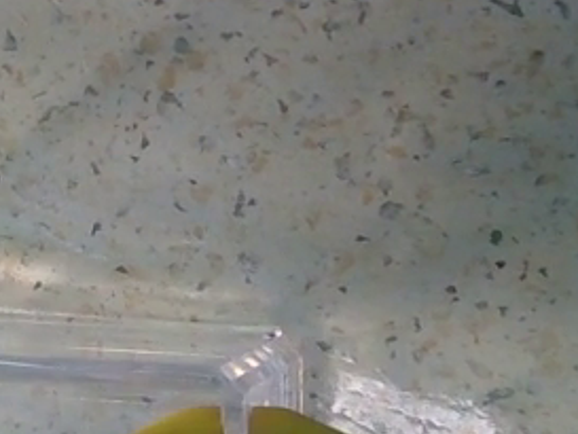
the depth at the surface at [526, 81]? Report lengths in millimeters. 135 millimeters
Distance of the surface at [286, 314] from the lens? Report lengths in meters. 0.150 meters
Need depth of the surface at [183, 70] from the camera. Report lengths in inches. 5.6 inches
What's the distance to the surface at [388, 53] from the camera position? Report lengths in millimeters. 137 millimeters
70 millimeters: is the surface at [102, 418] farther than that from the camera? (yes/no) Yes
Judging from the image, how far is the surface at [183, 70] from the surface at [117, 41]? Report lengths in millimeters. 13 millimeters
